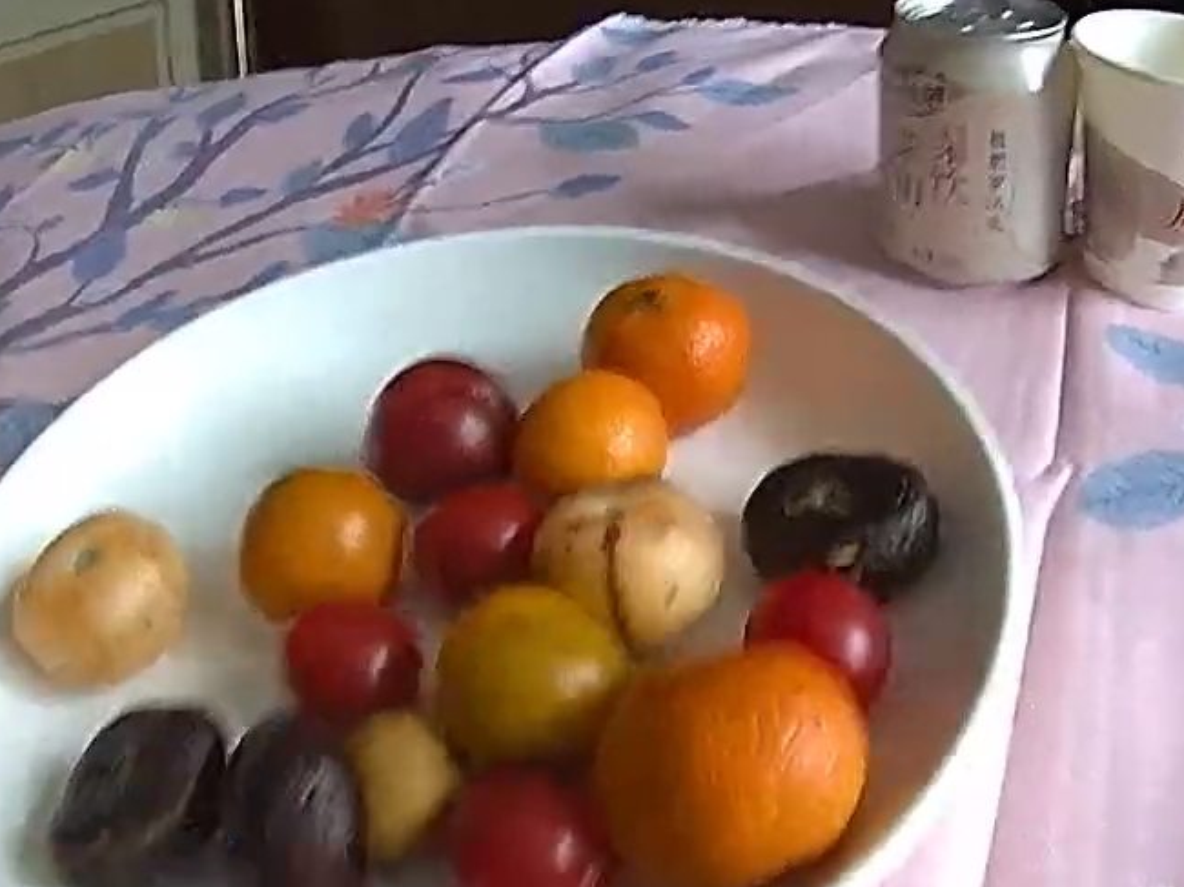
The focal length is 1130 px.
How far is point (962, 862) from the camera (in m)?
0.209
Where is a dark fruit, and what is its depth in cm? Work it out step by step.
Position in the image: (842, 512)
Opposite edges: (746, 504), (938, 538)
Apparent size = √((938 - 746)² + (538 - 504)²) = 195 px
Physical size ≈ 4.2 cm
Distance = focal length · physical size / apparent size = 1130 · 4.2 / 195 = 24.3 cm
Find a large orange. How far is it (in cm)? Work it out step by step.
Position in the image: (731, 767)
Opposite edges: (597, 804), (867, 741)
Apparent size = √((867 - 597)² + (804 - 741)²) = 277 px
Physical size ≈ 4.6 cm
Distance = focal length · physical size / apparent size = 1130 · 4.6 / 277 = 18.8 cm
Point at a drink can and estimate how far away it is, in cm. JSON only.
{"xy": [973, 68], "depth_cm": 29.8}
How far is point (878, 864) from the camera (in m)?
0.174
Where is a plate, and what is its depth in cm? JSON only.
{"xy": [265, 388], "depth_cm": 31.2}
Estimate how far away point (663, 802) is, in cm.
17.8
